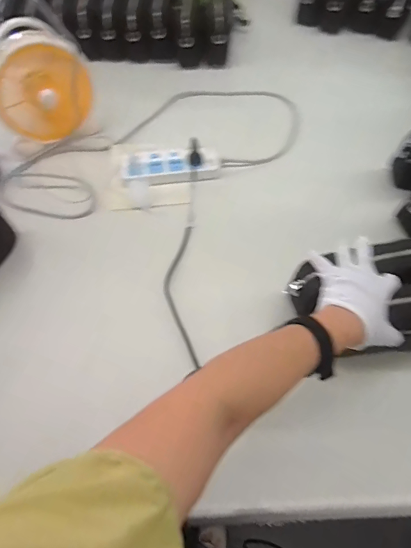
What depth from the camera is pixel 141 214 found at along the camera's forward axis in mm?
729

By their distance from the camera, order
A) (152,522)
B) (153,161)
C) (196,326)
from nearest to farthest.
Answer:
(152,522), (196,326), (153,161)

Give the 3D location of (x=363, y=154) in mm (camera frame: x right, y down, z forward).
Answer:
(338, -258, 802)

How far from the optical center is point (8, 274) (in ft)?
2.19

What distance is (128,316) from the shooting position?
0.71 metres

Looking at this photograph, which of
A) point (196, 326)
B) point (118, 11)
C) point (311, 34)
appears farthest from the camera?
point (311, 34)

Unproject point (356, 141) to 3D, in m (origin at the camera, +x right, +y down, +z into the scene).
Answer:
(0.336, -0.298, 0.832)

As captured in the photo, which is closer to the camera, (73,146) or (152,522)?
(152,522)

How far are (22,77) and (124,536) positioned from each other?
77.8 centimetres

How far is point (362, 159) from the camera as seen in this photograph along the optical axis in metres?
0.79

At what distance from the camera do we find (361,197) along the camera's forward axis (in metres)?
0.74

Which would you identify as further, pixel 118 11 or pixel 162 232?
pixel 118 11

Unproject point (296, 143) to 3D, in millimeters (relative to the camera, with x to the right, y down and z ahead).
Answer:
(202, -294, 824)

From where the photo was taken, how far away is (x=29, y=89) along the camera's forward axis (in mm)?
705

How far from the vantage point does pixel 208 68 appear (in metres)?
0.98

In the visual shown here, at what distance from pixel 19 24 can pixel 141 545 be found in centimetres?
84.4

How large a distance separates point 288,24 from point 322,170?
0.59m

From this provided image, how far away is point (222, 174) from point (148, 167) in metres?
0.16

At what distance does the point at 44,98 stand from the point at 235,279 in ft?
1.72

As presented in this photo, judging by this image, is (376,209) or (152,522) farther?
(376,209)

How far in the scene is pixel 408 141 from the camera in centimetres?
69.7

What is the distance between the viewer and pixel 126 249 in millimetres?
719

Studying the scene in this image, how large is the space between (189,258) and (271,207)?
0.20 meters
